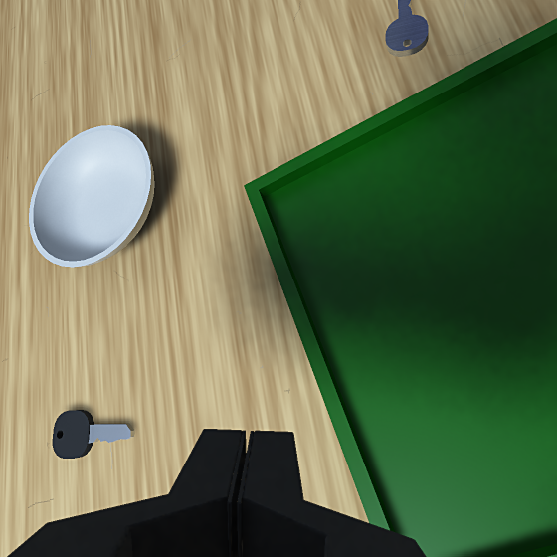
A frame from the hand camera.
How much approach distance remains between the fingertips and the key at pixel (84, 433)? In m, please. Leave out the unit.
0.088
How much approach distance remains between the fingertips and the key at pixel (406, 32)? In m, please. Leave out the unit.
0.130
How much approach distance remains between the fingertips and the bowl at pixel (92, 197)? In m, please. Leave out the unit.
0.150
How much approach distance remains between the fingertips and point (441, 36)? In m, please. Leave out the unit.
0.128
